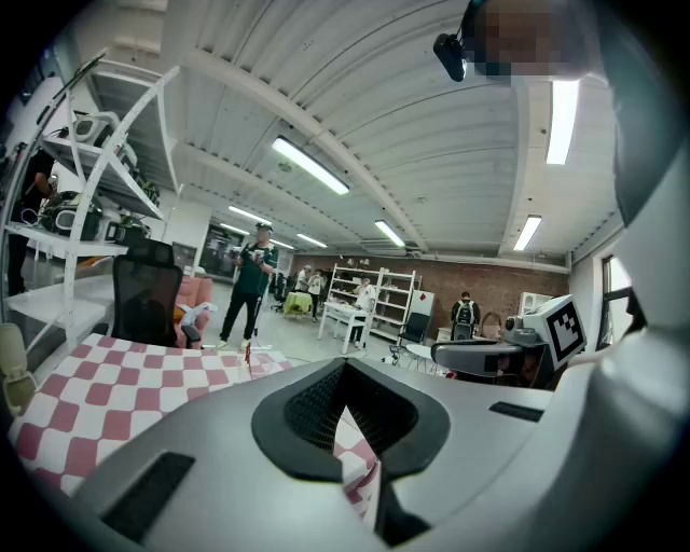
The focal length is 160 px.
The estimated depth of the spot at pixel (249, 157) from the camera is 226.4 centimetres.
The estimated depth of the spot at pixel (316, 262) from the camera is 585.3 centimetres.
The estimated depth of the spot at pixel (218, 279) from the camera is 486.7 centimetres.
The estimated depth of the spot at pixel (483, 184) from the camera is 165.3 centimetres.
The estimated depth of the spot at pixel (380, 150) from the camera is 174.8 centimetres.
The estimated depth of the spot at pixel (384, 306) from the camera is 484.8 centimetres.
